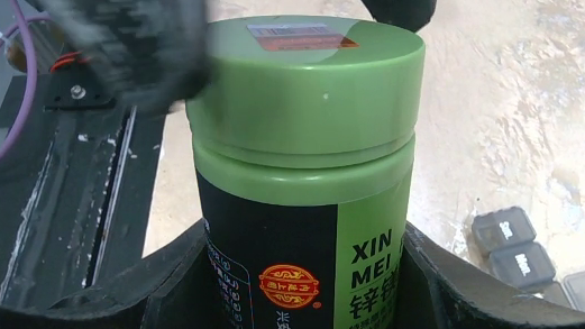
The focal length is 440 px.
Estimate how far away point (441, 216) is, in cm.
35.2
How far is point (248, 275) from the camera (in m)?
0.09
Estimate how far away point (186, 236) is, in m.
0.12
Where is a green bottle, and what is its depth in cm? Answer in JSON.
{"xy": [305, 117], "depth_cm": 7.2}
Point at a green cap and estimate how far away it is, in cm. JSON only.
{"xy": [308, 92], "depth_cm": 7.1}
